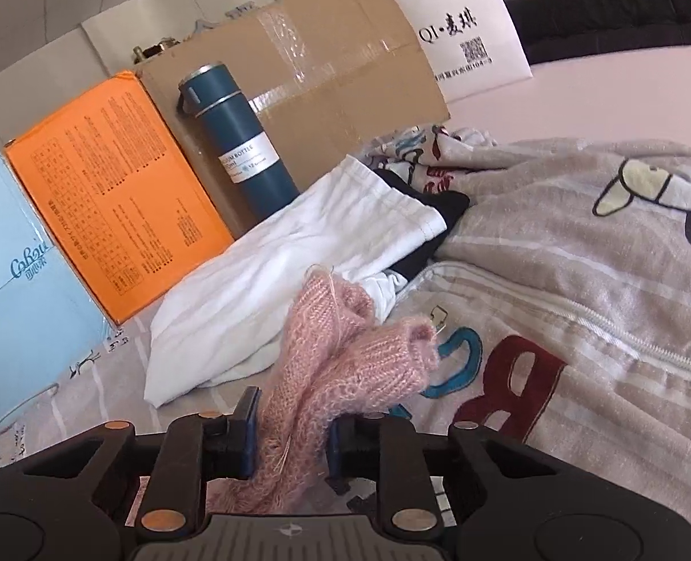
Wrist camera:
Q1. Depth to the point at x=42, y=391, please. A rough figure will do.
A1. 373 mm.

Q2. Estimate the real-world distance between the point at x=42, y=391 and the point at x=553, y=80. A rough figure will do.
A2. 885 mm.

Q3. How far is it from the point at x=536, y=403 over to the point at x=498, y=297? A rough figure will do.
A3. 78 mm.

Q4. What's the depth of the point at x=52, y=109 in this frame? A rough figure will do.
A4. 2919 mm.

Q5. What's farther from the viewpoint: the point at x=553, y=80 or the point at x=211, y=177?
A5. The point at x=553, y=80.

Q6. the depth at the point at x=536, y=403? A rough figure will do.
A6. 134 mm.

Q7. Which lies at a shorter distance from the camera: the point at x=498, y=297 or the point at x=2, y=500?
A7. The point at x=2, y=500.

